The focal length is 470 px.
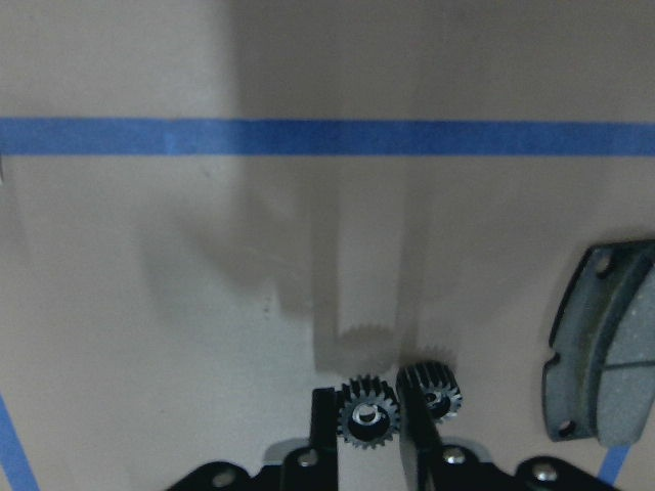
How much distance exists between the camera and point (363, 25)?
0.117 meters

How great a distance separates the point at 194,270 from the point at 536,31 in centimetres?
11.5

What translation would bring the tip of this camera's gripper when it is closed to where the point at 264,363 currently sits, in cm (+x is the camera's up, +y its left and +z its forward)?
(1.7, 3.5, 0.3)

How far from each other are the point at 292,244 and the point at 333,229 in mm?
13

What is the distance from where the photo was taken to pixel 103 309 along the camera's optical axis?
0.484 feet

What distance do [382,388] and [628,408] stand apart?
96mm

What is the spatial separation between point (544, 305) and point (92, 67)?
0.154 metres

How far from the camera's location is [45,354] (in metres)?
0.153

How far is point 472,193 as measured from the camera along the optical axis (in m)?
0.141

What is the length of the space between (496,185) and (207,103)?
85mm

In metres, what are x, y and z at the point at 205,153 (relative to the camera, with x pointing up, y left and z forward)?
(0.025, 0.034, 0.128)

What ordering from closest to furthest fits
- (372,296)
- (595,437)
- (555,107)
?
(555,107), (372,296), (595,437)

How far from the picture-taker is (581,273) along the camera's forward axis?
15.5 centimetres

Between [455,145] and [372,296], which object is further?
[372,296]

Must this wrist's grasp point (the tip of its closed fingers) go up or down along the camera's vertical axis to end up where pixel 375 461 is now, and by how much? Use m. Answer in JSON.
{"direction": "down", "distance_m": 0.029}

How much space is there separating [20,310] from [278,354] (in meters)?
0.081

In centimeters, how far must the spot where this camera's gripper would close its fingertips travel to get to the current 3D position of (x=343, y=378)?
1.6

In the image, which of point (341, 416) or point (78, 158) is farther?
point (341, 416)

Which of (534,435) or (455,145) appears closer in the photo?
(455,145)

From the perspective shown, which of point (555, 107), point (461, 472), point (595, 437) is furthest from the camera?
point (595, 437)

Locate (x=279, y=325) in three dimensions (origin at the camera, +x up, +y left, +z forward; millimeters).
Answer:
(-26, 17, 157)

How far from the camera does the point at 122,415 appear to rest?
168 millimetres

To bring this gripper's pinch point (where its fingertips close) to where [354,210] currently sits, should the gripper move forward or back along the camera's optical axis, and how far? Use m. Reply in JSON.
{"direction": "back", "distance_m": 0.020}

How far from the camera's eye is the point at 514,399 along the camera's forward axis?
0.183 meters

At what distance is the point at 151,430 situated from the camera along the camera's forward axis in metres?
0.172

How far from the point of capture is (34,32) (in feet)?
0.365

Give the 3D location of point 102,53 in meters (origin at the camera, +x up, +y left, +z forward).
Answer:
(0.047, 0.055, 0.115)
